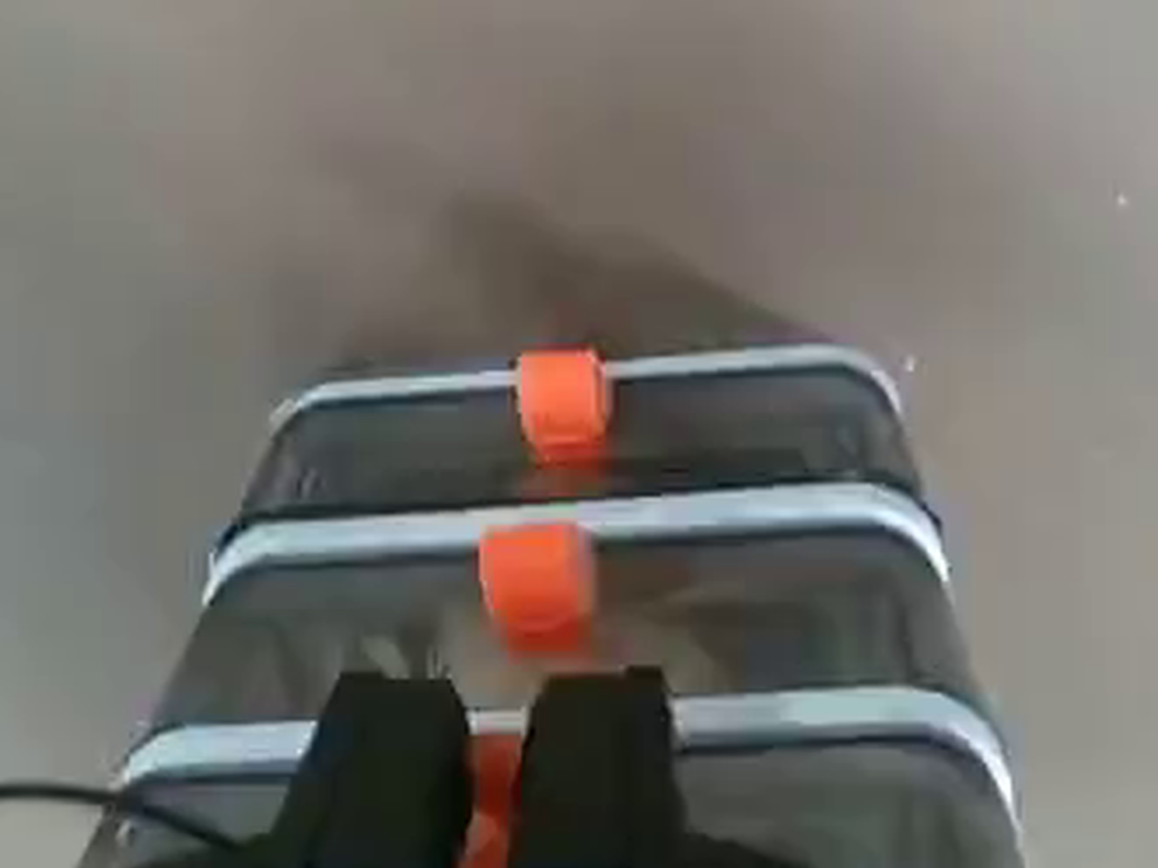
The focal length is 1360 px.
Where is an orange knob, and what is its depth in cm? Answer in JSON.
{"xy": [537, 575], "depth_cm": 20.5}
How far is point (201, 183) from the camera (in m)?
0.264
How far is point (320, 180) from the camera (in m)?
0.262
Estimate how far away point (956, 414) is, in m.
0.280
